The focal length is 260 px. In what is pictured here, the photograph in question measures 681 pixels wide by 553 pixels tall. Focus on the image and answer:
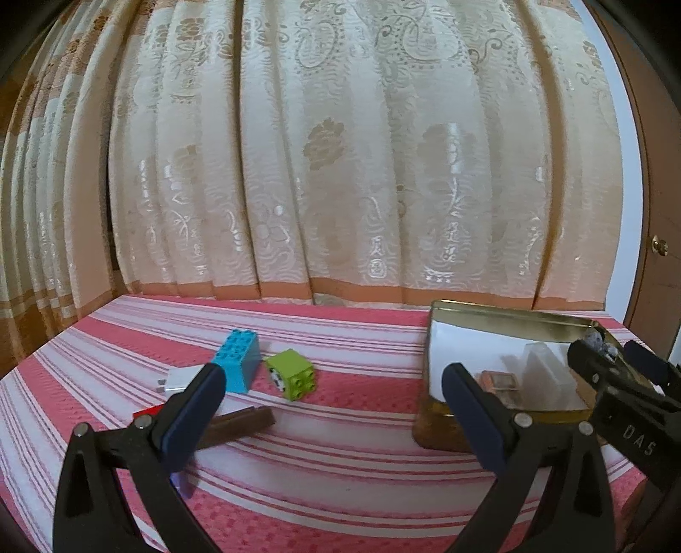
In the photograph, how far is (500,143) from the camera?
314mm

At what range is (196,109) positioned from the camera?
312 millimetres

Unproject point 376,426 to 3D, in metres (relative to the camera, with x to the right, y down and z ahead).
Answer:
(0.038, 0.117, 0.203)

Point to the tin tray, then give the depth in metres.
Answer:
(502,313), 0.305 metres

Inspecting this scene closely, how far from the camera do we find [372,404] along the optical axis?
228 mm

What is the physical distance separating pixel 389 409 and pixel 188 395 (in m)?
0.193

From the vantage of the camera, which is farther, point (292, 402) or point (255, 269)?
point (255, 269)

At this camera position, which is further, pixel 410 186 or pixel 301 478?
pixel 410 186

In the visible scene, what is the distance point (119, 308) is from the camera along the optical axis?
417 millimetres

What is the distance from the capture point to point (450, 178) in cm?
33.7

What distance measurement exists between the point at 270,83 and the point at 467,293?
47.0 centimetres

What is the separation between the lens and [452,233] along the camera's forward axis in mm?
370

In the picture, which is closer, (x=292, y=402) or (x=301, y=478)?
(x=301, y=478)

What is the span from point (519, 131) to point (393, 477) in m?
0.495

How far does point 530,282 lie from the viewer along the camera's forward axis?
37.7 centimetres

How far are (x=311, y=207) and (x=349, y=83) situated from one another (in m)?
0.214

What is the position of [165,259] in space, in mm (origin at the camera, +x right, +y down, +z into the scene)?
(-342, -64, 449)

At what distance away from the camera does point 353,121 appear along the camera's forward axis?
31.6 centimetres

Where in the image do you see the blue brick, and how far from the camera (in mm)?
[238, 360], 232 mm
